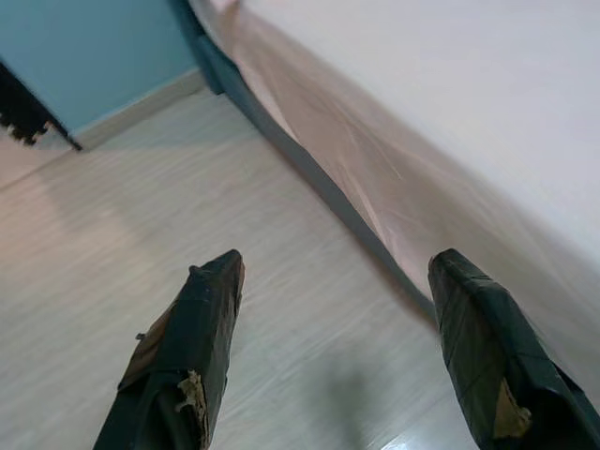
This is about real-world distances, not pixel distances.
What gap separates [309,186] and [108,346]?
56.8 centimetres

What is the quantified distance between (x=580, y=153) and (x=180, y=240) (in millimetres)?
785

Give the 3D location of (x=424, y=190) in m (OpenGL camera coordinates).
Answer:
(0.131, 0.031, -0.401)

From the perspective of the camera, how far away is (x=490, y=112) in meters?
0.35

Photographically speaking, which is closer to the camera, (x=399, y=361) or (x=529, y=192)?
(x=529, y=192)

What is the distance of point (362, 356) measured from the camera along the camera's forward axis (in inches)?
27.24

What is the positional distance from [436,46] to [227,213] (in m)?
0.62

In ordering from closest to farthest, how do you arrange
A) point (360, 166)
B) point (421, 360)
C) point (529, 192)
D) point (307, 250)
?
point (529, 192) < point (360, 166) < point (421, 360) < point (307, 250)

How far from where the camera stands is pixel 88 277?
89.2 cm

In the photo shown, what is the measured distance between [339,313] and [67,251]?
2.236 feet

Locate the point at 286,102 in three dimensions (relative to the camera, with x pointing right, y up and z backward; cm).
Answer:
(-2.0, 18.2, -58.9)

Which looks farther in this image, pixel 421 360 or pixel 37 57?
pixel 37 57

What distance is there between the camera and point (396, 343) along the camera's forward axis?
69.1 centimetres

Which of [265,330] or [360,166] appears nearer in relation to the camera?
[360,166]

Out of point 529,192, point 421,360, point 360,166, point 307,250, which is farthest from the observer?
point 307,250

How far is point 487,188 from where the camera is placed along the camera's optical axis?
333 mm

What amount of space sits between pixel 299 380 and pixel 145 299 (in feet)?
1.27

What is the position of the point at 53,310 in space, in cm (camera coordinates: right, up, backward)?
(-55.8, -20.5, -86.8)

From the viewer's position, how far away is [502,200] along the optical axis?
32.5cm

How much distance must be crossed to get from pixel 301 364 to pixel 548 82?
1.907 feet

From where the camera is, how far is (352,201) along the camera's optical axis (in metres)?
0.57

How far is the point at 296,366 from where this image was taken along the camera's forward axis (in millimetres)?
713

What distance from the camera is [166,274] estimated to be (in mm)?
863
